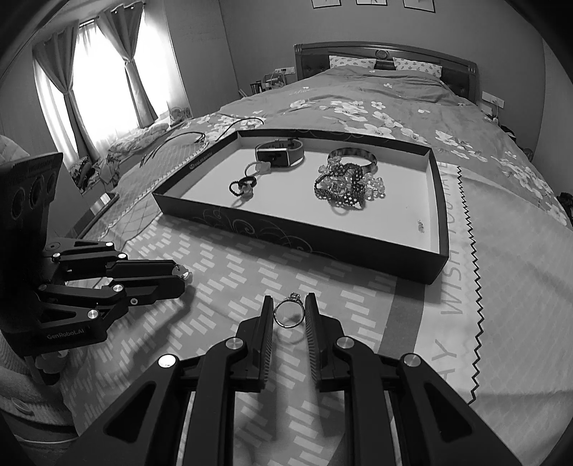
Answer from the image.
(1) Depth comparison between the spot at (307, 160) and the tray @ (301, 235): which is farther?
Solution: That's the spot at (307, 160).
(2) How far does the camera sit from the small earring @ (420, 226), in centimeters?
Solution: I'd estimate 17.1 cm.
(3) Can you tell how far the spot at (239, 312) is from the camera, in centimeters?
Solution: It's 14.5 cm away.
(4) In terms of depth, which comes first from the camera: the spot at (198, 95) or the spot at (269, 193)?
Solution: the spot at (269, 193)
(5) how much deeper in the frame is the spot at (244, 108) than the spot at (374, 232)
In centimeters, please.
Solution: The spot at (244, 108) sits 82.6 cm further back.
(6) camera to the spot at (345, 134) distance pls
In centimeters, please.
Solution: I'd estimate 25.9 cm.
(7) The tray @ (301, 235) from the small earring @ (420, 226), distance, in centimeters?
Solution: Estimated: 11.0 cm.
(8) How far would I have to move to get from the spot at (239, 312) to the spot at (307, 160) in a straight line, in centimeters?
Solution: I get 21.3 cm.
